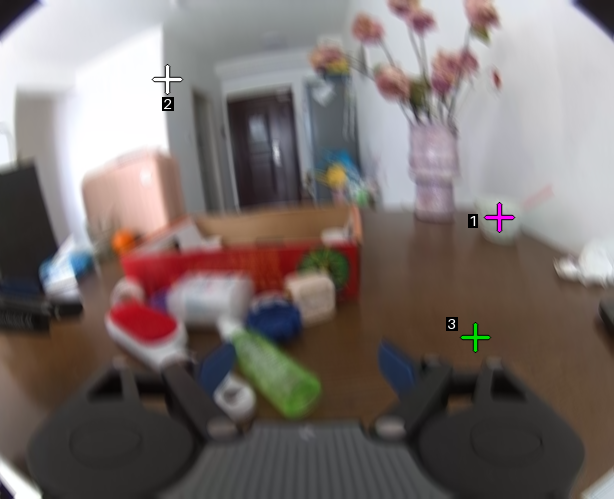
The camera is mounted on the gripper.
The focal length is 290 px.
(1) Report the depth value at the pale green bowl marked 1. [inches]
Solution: 17.2 inches
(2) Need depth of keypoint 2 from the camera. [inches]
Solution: 86.9 inches
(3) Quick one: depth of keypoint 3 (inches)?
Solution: 9.1 inches
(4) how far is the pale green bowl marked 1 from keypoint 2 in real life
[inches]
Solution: 127.5 inches
